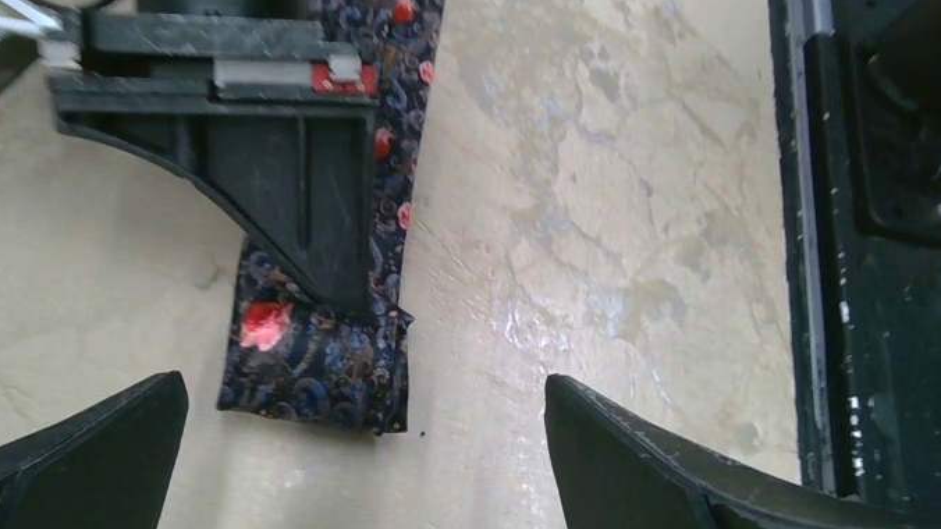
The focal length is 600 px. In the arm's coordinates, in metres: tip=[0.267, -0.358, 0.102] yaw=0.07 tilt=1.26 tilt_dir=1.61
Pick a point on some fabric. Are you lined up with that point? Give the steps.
Fabric: at (316, 364)
Spot straight below the gripper: (349, 448)
Gap right in the picture: about -0.012 m
Gap up in the picture: about 0.023 m
Picture right, in the arm's axes = (cos(yaw), sin(yaw)) = (cos(0.07), sin(0.07)) = (0.998, 0.070)
Picture up, in the arm's axes = (-sin(yaw), cos(yaw)) = (-0.070, 0.998)
Move = gap right * picture right + gap up * picture up = -0.012 * (0.998, 0.070) + 0.023 * (-0.070, 0.998) = (-0.014, 0.022) m
Target = tip + move = (0.267, -0.358) + (-0.014, 0.022) = (0.253, -0.336) m
Length of the move = sqrt((-0.014)^2 + 0.022^2) = 0.026 m
Lined up (within 0.02 m)? 0.026 >= 0.02, so no
